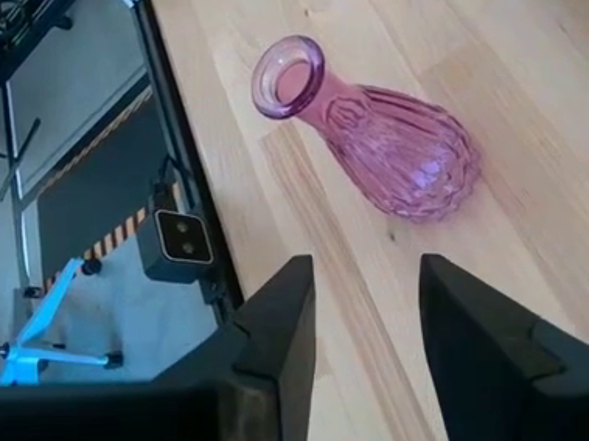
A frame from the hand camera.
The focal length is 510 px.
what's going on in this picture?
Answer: a pinkish-purple glass vase sits on a light wooden table in front of black gripper fingers, with a small black camera-like device at the table's edge and a blue chair base on the floor.
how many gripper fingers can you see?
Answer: two
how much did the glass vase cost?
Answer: can't tell from the photo
